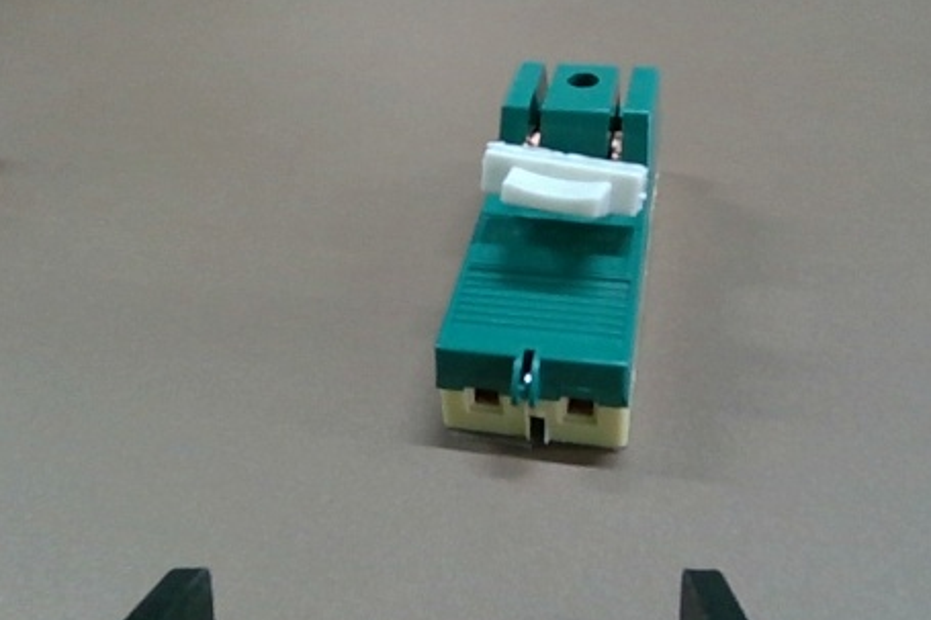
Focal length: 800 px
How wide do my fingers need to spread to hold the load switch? The span of the load switch from edge to edge is 4.3 centimetres.
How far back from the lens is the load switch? The picture puts the load switch at a depth of 19.1 centimetres.
